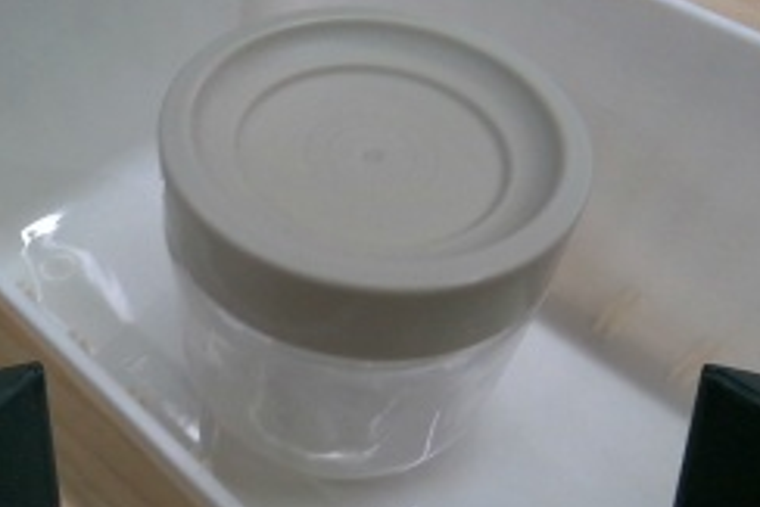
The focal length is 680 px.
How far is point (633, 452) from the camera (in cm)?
18.8
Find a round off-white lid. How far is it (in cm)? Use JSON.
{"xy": [375, 144], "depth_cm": 13.1}
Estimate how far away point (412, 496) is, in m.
0.178
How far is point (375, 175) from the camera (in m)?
0.126
